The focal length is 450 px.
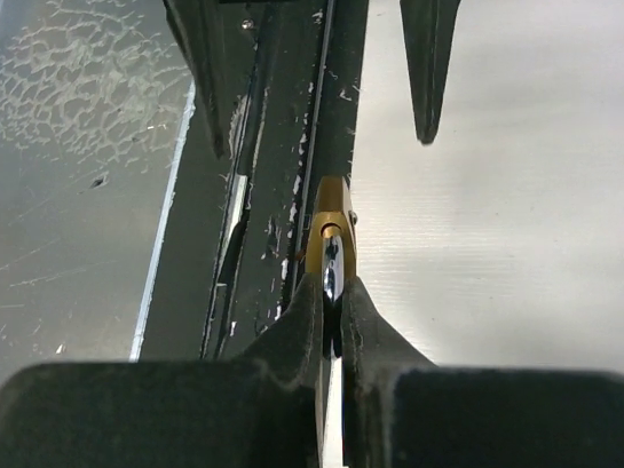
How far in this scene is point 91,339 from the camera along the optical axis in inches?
15.52

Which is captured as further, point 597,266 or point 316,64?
point 316,64

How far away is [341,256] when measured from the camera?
0.14 metres

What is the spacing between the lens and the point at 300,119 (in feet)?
1.27

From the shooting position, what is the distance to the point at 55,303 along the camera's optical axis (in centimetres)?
42.0

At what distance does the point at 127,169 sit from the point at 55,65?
0.667 feet

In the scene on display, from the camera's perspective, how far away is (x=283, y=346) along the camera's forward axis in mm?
88

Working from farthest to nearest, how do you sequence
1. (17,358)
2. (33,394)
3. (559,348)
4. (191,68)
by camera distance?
(17,358)
(559,348)
(191,68)
(33,394)

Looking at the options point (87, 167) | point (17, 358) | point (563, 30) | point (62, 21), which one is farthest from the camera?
point (62, 21)

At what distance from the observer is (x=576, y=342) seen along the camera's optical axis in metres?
0.27

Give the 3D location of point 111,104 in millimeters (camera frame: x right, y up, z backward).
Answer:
(-208, 134, -474)

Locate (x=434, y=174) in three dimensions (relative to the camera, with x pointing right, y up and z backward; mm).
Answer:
(91, 44, -330)

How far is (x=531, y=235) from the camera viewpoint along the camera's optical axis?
0.960ft

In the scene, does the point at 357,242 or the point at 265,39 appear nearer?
the point at 357,242

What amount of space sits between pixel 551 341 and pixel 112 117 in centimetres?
44.6

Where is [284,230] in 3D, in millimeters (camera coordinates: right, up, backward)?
(-21, 3, -360)

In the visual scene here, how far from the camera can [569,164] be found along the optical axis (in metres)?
0.30

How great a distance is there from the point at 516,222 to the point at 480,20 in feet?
0.57

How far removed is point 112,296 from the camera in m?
0.40

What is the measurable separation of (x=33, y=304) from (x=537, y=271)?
434 mm

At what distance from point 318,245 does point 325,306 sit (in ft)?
0.12

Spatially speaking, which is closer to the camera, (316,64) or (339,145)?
(339,145)

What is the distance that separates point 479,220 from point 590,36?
0.538ft
